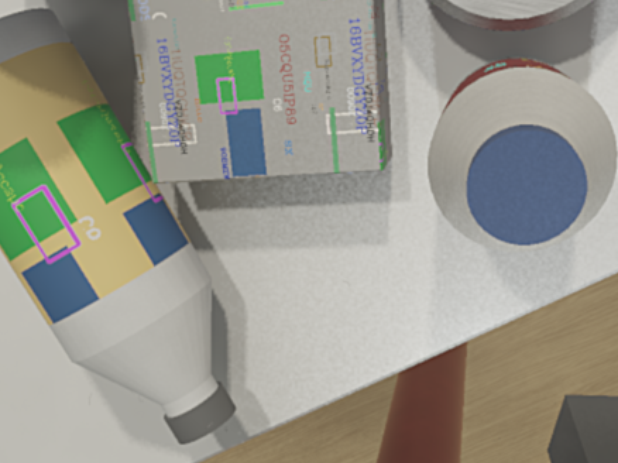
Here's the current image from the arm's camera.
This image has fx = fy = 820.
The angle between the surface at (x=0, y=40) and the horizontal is 45 deg.
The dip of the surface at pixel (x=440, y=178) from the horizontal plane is 60 deg.
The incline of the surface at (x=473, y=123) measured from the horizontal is 60 deg.
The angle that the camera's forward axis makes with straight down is 18 deg.
